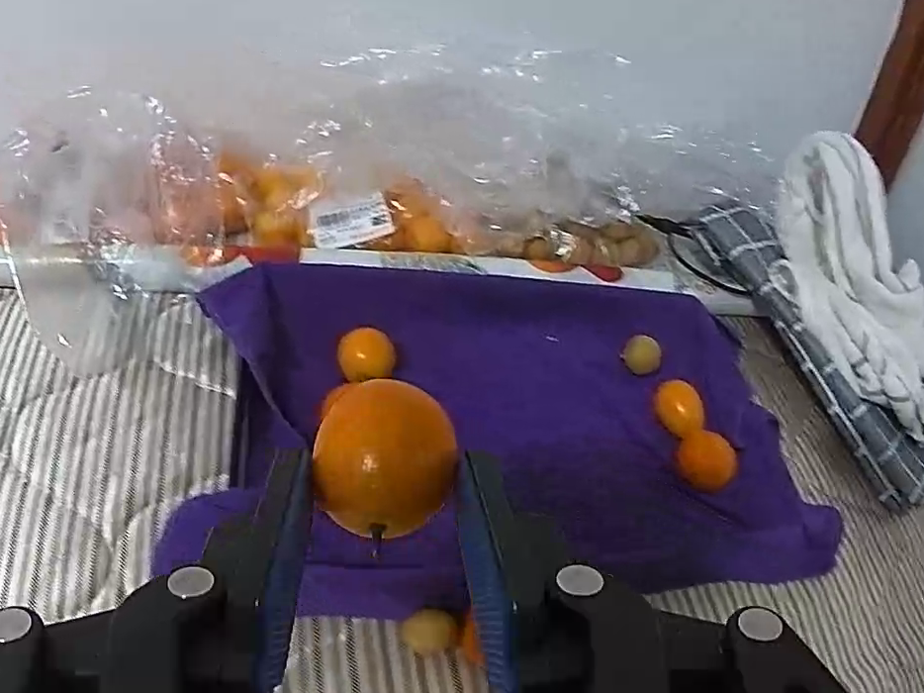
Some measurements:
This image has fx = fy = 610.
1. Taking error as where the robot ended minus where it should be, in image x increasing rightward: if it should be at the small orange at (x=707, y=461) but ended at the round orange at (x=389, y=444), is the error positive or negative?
negative
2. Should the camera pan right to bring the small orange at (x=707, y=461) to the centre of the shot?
yes
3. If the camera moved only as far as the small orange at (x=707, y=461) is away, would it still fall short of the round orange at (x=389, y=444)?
no
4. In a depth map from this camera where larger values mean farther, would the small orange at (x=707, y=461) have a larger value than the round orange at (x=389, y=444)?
yes
